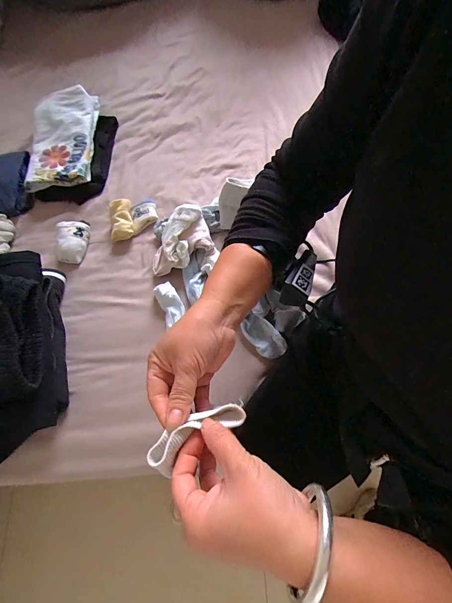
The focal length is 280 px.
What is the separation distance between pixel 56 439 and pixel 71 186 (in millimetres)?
497

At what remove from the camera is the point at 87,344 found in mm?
516

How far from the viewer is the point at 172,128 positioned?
667mm

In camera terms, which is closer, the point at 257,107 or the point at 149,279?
the point at 149,279

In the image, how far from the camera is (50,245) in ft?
1.859

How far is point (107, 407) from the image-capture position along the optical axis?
0.492m

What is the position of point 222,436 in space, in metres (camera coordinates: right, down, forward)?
(-0.002, 0.104, 0.217)

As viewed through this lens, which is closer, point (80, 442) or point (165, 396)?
point (165, 396)

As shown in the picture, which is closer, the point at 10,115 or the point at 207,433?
the point at 207,433

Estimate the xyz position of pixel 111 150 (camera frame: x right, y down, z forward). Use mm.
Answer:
(-263, -345, 644)

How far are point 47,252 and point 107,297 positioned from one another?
16.1cm

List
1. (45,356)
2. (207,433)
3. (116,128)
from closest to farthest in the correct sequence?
(207,433) < (45,356) < (116,128)

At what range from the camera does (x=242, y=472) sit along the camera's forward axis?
0.195m

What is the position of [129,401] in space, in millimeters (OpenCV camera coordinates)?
(-169, 175, 494)

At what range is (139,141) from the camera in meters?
0.656

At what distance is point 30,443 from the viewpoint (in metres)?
0.473

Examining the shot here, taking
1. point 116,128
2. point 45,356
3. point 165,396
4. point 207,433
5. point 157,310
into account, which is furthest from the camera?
point 116,128

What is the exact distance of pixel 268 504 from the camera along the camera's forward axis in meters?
0.179

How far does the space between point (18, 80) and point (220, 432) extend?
937 millimetres

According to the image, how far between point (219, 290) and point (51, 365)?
0.356 metres

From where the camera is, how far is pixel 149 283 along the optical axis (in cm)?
55.0

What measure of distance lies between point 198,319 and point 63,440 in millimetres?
392

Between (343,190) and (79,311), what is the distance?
49.1 centimetres
